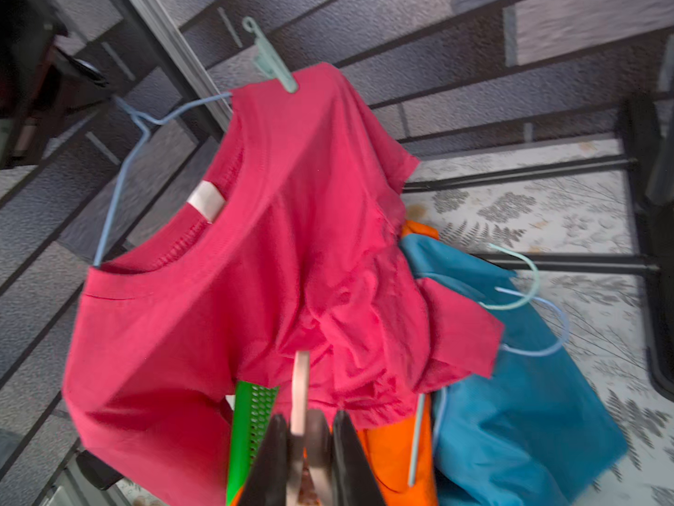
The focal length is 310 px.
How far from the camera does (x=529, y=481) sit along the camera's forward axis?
22.6 centimetres

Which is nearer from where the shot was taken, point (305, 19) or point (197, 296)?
point (197, 296)

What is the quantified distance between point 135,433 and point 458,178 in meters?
0.543

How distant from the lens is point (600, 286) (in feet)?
1.272

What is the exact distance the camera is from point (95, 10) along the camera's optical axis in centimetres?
55.4

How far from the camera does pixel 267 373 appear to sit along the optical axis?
1.261ft

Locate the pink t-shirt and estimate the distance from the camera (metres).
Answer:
(291, 241), 0.326 metres

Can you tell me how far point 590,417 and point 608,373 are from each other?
5.1cm

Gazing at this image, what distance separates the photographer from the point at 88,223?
565 mm

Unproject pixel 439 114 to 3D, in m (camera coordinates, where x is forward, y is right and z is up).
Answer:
(0.616, 0.192, 0.245)

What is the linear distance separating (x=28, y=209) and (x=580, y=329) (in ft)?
2.697

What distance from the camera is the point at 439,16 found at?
0.500m

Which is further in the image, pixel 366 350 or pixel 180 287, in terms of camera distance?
pixel 366 350

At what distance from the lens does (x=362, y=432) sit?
298 millimetres

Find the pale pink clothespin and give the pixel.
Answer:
(299,385)

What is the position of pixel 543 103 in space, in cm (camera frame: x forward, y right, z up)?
(54.3, 33.1, 22.6)

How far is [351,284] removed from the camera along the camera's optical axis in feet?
1.142

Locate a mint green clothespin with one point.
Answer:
[272, 62]

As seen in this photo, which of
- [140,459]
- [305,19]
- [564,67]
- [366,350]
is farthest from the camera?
[305,19]

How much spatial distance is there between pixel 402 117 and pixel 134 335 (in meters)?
0.598
